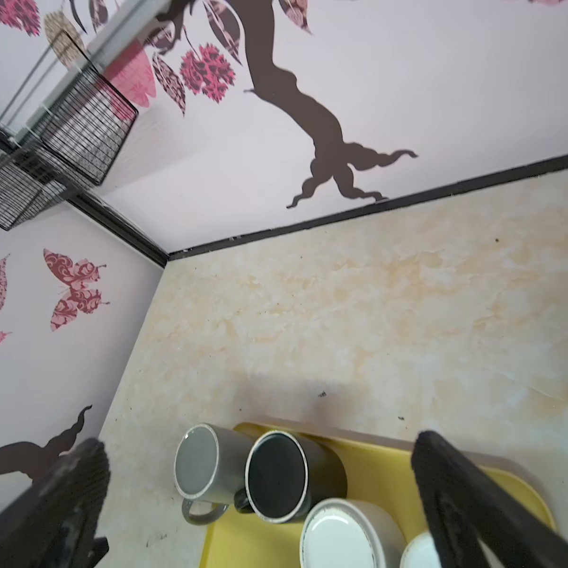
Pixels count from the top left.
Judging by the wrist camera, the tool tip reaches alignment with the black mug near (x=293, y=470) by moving down.
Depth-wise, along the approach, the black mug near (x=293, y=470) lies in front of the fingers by 14.4 centimeters.
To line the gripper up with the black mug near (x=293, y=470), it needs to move 3.8 centimeters to the right.
